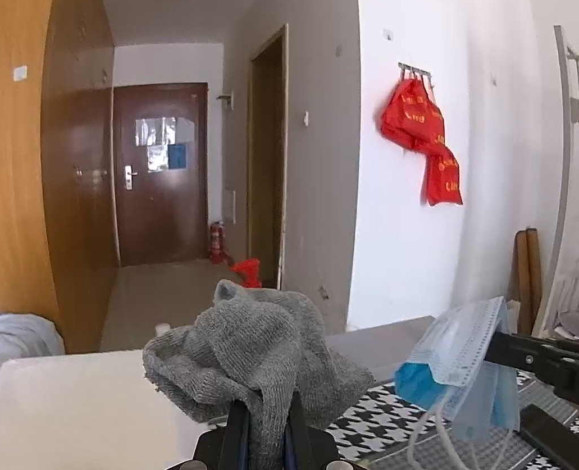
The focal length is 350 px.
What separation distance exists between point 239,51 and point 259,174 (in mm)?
1347

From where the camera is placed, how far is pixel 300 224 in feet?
6.63

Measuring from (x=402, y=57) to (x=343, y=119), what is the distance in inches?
17.27

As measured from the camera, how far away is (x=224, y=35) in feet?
10.87

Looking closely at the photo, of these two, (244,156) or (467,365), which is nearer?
(467,365)

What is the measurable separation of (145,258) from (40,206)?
2.71 metres

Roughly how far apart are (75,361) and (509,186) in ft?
7.64

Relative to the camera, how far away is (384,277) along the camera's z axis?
1.61 metres

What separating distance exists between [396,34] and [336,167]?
74.4cm

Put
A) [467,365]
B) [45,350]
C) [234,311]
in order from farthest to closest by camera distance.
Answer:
[45,350], [467,365], [234,311]

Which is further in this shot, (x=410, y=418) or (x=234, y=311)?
(x=410, y=418)

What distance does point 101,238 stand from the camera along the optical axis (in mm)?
2503

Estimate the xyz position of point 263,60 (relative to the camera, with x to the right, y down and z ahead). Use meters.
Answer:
(-0.181, -1.424, 2.541)

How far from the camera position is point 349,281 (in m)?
1.56

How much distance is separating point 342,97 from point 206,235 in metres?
2.76

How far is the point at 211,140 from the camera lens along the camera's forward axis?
12.294ft

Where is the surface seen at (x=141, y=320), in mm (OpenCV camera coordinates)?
(-1083, 595, 2311)

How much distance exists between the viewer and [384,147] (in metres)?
1.48

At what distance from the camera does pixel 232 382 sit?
3.87 inches

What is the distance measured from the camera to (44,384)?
0.21 meters

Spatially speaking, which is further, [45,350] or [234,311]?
[45,350]

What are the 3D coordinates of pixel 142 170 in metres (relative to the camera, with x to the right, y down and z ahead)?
(-1.570, -0.765, 3.508)

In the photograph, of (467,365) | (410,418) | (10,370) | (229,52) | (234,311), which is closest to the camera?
(234,311)
